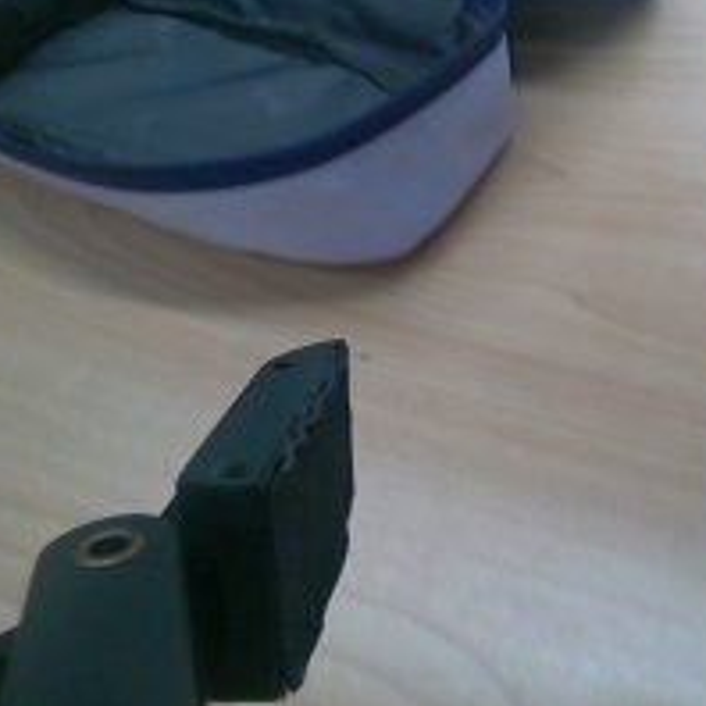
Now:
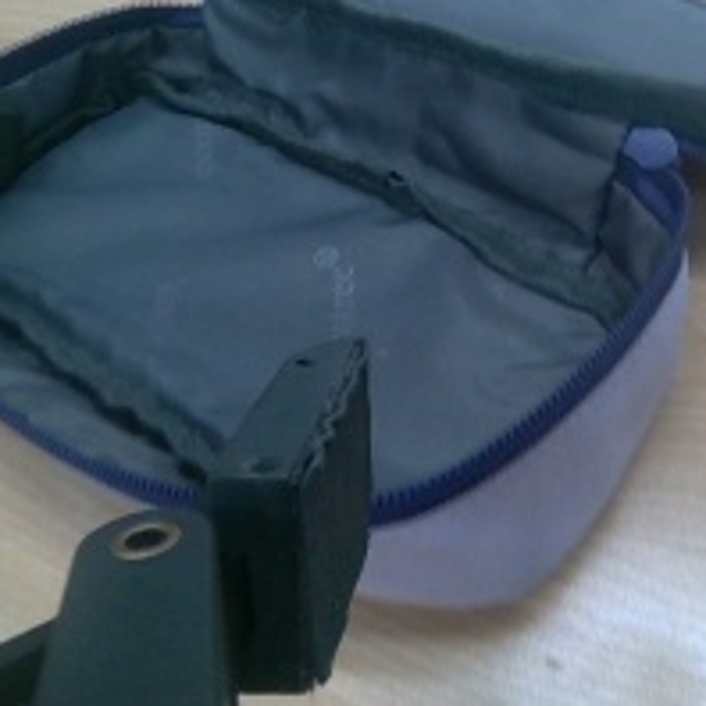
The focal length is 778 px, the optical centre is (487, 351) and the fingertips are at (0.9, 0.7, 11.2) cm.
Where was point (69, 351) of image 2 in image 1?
[72, 154]
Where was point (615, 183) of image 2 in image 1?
[464, 14]
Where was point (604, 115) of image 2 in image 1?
out of view
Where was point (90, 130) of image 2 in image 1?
[72, 29]
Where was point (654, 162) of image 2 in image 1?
out of view
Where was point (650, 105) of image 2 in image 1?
out of view
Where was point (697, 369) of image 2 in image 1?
[532, 147]
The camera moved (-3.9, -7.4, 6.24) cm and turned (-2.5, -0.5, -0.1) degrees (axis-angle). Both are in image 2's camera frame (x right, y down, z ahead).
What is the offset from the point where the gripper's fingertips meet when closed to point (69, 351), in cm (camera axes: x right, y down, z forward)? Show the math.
Same point in image 1: (72, 154)
Lens distortion: small
Corrected for the turn = (72, 154) rotated by (2.5, 0.5, 0.1) degrees = (76, 118)
Shift in y = 118 - 351 = -233 px
Pixels from centre = 118 - 351 = -233 px
Depth = (focal length * move down - pixels from centre * move ahead) / shift = (778 * (-7.4) - (-233) * 6.24) / (-233) = (-5757.2 - (-1453.92)) / (-233) = -4303.28 / (-233) = 18.5 cm
Right of the camera = (x - centre x) * depth / focal length = (69 - 487) * 18.5 / 778 = -9.9 cm
Down from the camera = (y - centre y) * depth / focal length = (351 - 351) * 18.5 / 778 = 0.0 cm
From the fingertips = (right, down, depth) - fingertips = (-9.9, 0.0, 18.5) - (0.9, 0.7, 11.2) = (-10.8, -0.7, 7.3) cm
Is that point where the fingertips would close? no
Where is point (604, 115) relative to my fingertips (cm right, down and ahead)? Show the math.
Same point in image 1: out of view, so can't triangulate
Depth by eye ~ 17.5 cm
Right of the camera = (x - centre x) * depth / focal length = (604 - 487) * 17.5 / 778 = 2.6 cm
Down from the camera = (y - centre y) * depth / focal length = (115 - 351) * 17.5 / 778 = -5.3 cm
From the fingertips = (right, down, depth) - fingertips = (2.6, -5.3, 17.5) - (0.9, 0.7, 11.2) = (1.7, -6.0, 6.3) cm
Is that point where the fingertips would close? no
